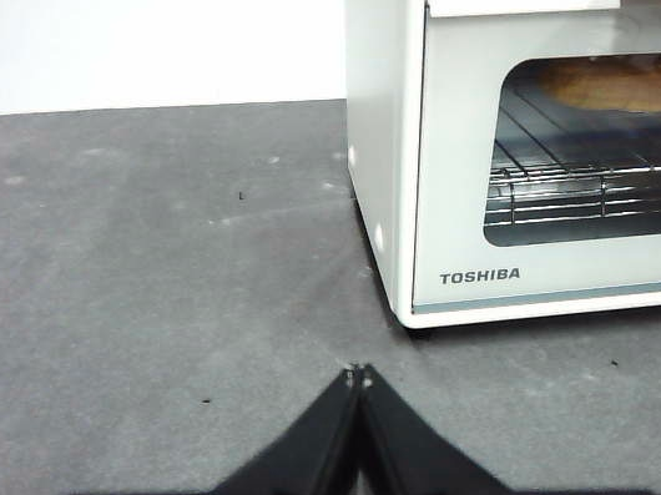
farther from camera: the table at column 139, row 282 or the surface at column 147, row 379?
The table at column 139, row 282
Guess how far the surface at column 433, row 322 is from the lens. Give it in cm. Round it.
29 cm
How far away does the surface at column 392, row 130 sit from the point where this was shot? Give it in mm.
249 mm
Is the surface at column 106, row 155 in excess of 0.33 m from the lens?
Yes
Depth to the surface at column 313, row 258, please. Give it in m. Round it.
0.39 m
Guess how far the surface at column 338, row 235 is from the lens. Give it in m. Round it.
0.42 m
